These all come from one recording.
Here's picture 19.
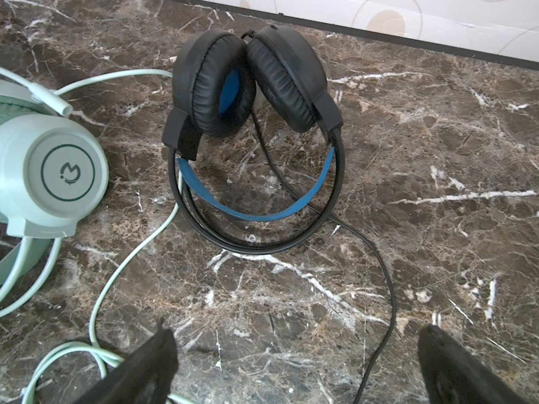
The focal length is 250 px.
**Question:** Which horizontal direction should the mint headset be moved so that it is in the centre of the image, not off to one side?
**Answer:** right

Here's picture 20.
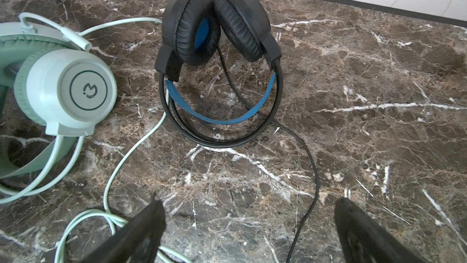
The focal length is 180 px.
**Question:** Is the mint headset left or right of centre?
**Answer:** left

